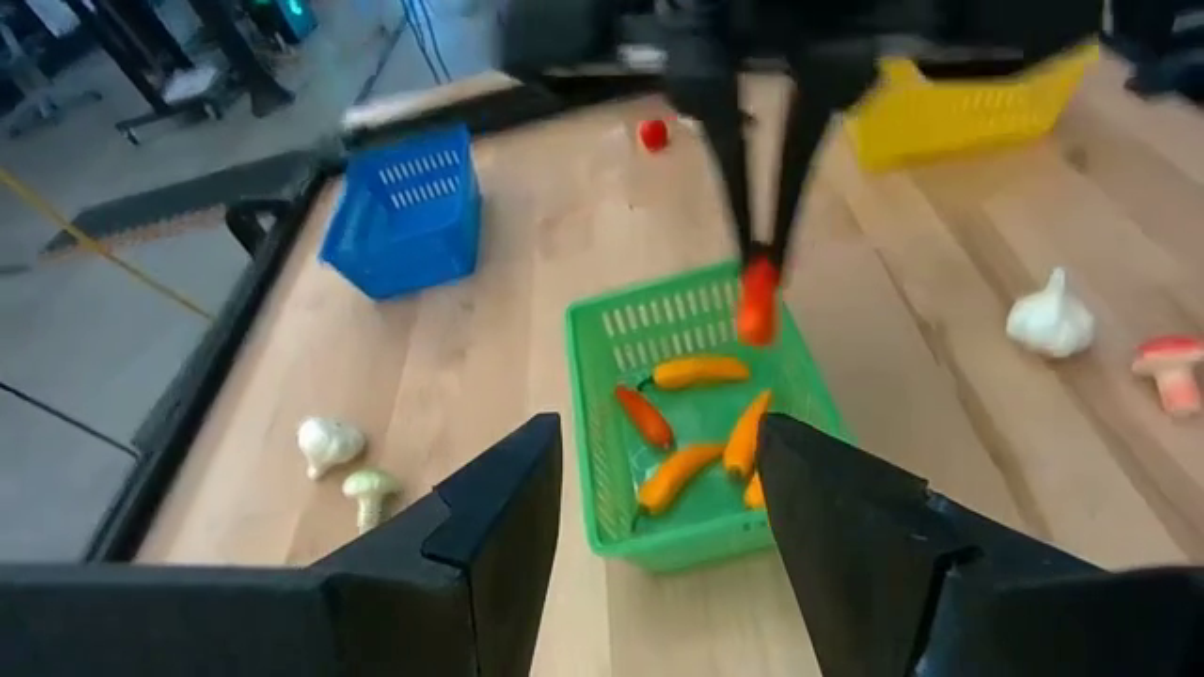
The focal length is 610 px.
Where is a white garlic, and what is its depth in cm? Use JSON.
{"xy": [1050, 322], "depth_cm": 29.6}
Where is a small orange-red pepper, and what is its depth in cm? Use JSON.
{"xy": [653, 429], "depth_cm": 32.7}
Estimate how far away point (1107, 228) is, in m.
0.356
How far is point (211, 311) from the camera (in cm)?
222.7
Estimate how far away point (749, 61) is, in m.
0.215
